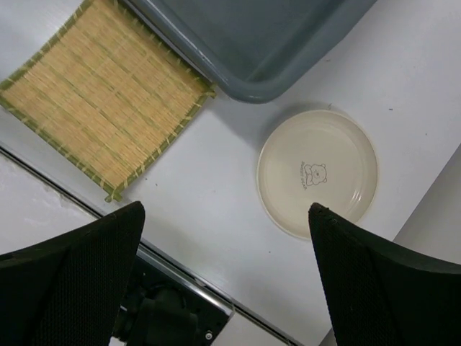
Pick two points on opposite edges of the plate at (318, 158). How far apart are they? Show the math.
Physical size ≈ 20.2 cm
Opposite edges: (259, 191), (374, 151)
Size in the image = √((374 − 259)² + (191 − 151)²) = 122 px
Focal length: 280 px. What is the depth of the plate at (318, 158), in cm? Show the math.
Distance from the camera = focal length × physical size / size in the image = 280 × 20.2 / 122 = 46.4 cm
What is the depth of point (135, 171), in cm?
40.5
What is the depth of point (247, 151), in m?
0.436
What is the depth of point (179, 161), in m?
0.423
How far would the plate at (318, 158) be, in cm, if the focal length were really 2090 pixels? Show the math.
Distance from the camera = focal length × physical size / size in the image = 2090 × 20.2 / 122 = 346.0 cm
